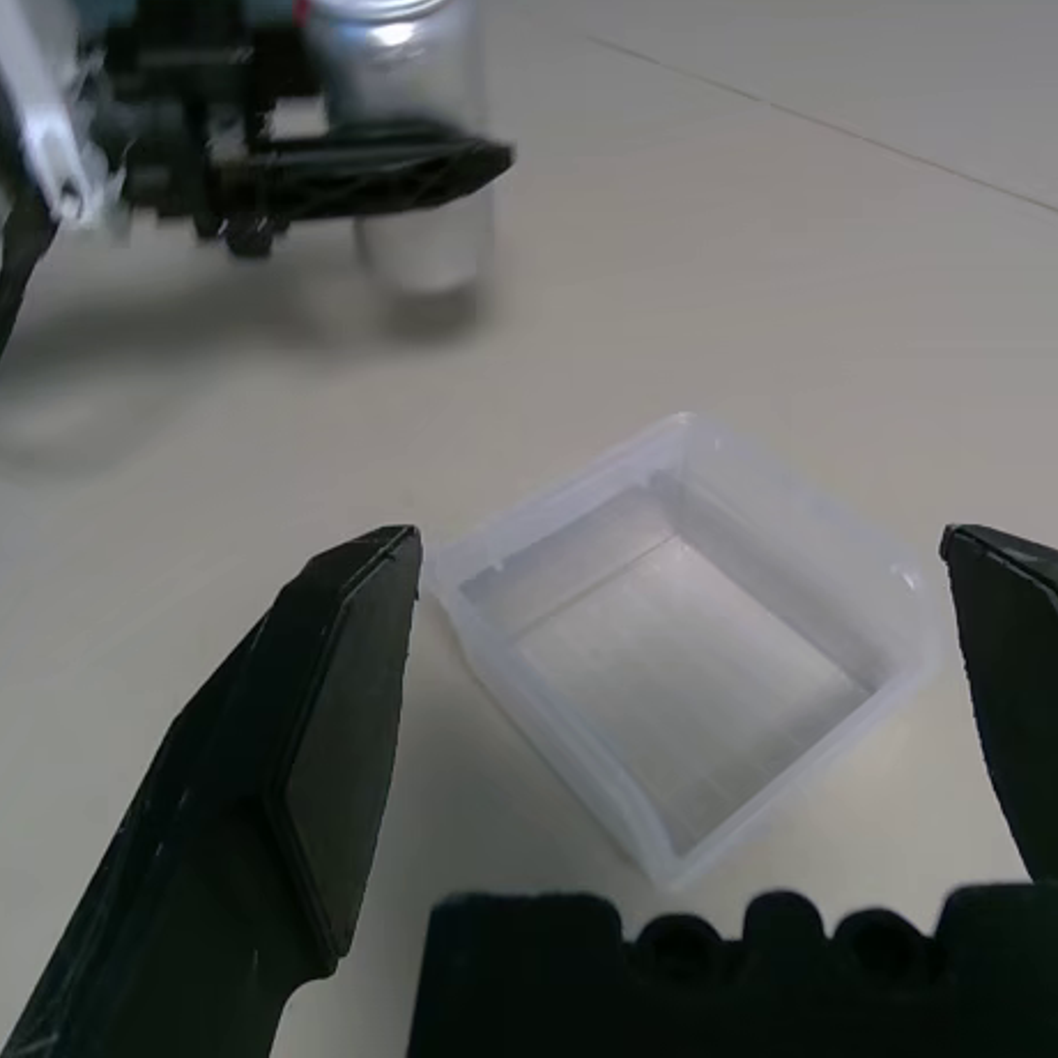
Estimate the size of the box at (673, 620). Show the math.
Physical size ≈ 12.3 cm
Edges: (531, 746), (819, 492)
Apparent size = √((819 - 531)² + (746 - 492)²) = 384 px
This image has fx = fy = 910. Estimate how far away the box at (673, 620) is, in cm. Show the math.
Depth = focal length · physical size / apparent size = 910 · 12.3 / 384 = 29.1 cm
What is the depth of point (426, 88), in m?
0.31
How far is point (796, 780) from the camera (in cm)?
24.2
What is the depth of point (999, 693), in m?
0.11
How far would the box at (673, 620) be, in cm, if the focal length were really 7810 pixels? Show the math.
Depth = focal length · physical size / apparent size = 7810 · 12.3 / 384 = 250.2 cm
